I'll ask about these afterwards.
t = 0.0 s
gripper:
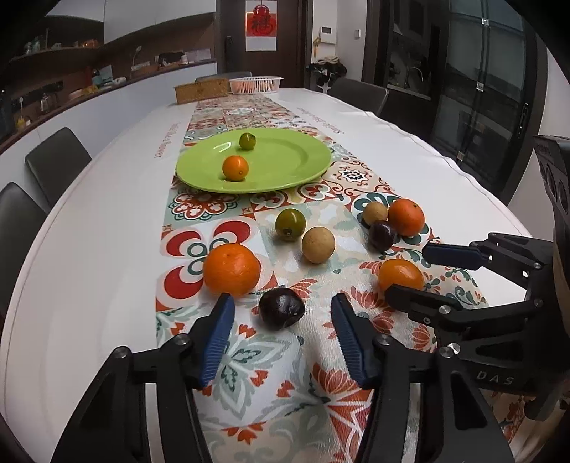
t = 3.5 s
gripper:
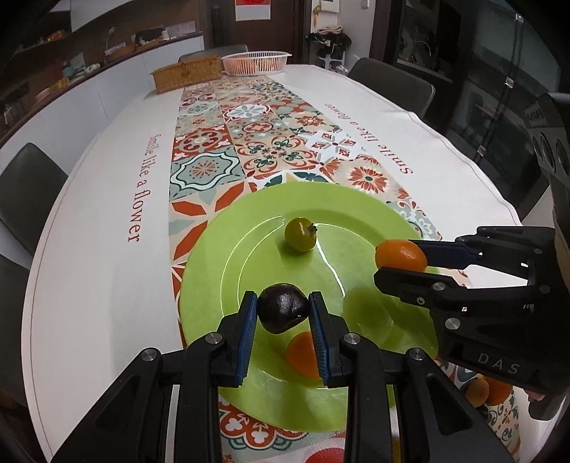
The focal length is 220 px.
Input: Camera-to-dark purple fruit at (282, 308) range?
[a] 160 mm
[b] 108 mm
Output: [b]
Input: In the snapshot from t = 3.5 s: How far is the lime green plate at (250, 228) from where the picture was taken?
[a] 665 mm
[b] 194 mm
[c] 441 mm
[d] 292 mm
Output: [b]
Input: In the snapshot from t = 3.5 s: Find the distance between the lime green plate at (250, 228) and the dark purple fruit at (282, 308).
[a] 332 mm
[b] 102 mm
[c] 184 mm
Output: [b]
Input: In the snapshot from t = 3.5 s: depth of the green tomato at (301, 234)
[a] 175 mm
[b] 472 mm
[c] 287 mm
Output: [a]
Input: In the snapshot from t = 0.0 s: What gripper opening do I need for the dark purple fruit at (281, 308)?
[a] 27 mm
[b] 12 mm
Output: [a]
